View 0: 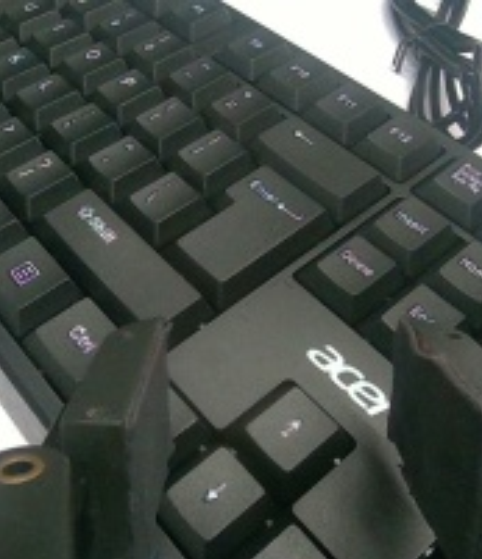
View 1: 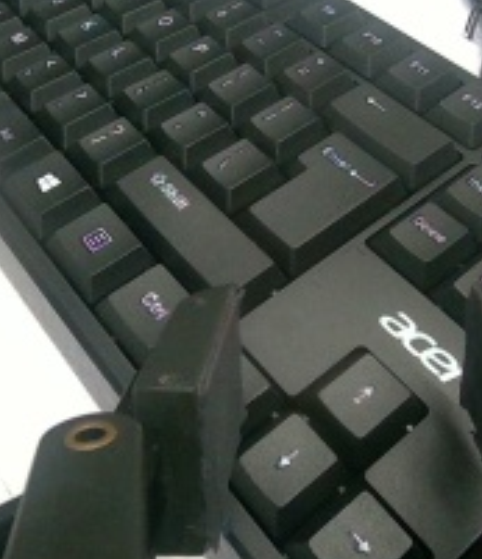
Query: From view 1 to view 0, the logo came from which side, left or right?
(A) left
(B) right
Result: (B)
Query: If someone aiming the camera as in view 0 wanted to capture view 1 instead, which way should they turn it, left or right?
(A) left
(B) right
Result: (A)
